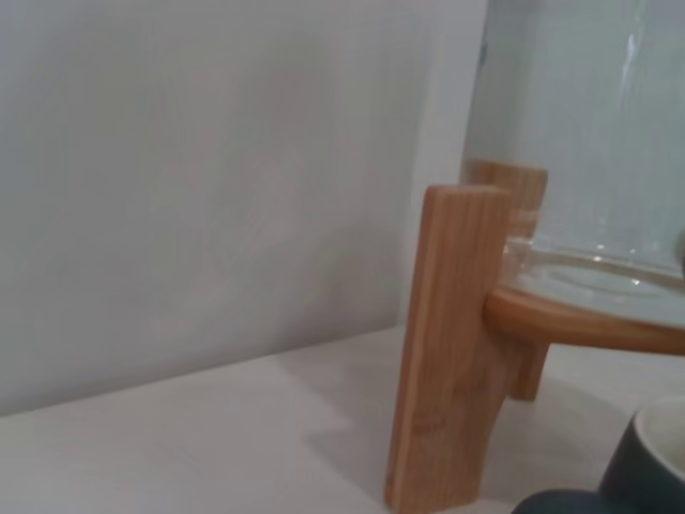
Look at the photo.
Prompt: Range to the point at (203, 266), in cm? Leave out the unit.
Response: 39.3

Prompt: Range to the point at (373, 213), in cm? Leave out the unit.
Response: 47.5

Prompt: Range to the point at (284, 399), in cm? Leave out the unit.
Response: 37.0

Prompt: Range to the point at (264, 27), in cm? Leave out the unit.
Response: 37.1

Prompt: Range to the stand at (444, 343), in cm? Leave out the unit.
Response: 26.1

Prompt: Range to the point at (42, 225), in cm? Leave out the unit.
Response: 32.5

